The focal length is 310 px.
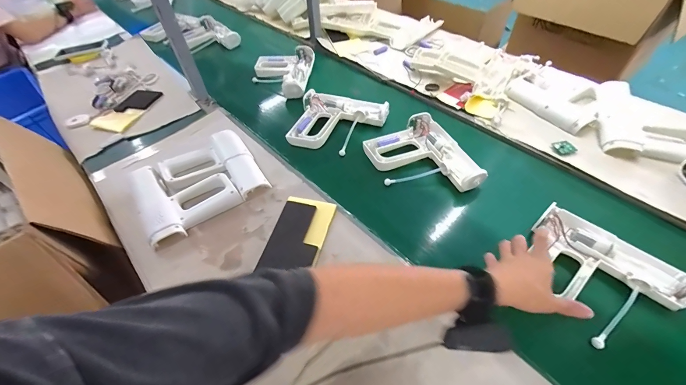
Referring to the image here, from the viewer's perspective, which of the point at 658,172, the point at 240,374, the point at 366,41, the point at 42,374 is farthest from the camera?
the point at 366,41

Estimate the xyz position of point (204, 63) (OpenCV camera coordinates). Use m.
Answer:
(-0.521, -0.488, 1.153)

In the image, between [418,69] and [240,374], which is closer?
[240,374]

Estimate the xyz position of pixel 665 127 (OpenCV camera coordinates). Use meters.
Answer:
(0.693, -0.140, 0.658)

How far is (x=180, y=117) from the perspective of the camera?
0.805 m

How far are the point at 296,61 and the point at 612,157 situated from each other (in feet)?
2.774

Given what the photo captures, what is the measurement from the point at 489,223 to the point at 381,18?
2.621ft

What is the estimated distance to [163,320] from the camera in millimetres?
224

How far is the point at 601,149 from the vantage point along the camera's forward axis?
2.168 feet

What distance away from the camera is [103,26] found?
1261mm

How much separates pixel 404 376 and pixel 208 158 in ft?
1.874

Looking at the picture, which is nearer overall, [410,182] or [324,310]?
[324,310]

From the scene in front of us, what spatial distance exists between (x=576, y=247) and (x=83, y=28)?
193.1 cm

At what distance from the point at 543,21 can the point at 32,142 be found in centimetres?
173.6

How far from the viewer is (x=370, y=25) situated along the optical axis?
42.04 inches

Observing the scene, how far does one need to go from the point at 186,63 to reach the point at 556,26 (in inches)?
54.01

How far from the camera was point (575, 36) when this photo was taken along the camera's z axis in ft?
3.927

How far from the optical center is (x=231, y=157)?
0.666 meters

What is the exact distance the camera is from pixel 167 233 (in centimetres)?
55.4

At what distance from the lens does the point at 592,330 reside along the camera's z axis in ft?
1.431

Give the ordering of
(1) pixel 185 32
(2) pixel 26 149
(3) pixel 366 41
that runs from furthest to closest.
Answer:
(1) pixel 185 32
(3) pixel 366 41
(2) pixel 26 149

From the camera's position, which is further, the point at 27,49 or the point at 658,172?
the point at 27,49

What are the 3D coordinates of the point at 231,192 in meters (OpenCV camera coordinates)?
(-0.218, 0.000, 0.598)
